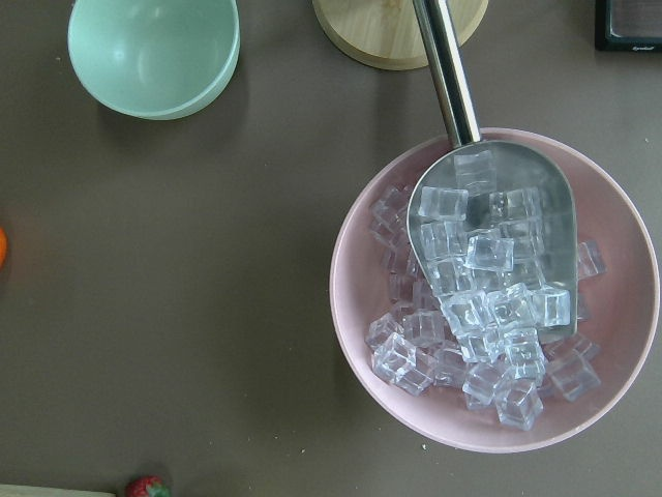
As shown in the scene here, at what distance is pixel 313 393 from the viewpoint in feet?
1.295

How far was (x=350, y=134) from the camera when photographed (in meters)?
0.405

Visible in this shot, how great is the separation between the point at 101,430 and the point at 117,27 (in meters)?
0.339

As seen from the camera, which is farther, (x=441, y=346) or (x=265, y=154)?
(x=265, y=154)

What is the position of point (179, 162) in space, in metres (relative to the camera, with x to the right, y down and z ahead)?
(-0.133, -0.074, 0.415)

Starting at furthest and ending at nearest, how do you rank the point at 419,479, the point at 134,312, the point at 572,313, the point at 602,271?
1. the point at 134,312
2. the point at 419,479
3. the point at 602,271
4. the point at 572,313

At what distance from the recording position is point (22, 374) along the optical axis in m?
0.414

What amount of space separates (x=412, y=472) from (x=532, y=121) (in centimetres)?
30.2

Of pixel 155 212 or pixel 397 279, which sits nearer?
pixel 397 279

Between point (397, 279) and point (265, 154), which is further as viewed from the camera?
point (265, 154)

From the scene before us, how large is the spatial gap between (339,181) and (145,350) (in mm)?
219

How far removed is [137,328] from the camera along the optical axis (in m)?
0.409

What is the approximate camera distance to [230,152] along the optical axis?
412 mm

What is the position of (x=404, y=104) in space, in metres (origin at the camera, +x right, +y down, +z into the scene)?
(0.061, -0.120, 0.403)

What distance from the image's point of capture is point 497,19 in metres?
0.401

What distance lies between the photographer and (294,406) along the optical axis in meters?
0.395

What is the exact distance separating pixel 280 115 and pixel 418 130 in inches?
4.63

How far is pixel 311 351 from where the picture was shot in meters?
0.397

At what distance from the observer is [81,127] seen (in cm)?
42.4

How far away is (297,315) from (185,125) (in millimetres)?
191

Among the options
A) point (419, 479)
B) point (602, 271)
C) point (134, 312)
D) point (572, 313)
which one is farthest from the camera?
point (134, 312)

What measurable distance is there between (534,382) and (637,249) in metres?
0.105

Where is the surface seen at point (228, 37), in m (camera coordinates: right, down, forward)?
(-0.084, -0.168, 0.383)
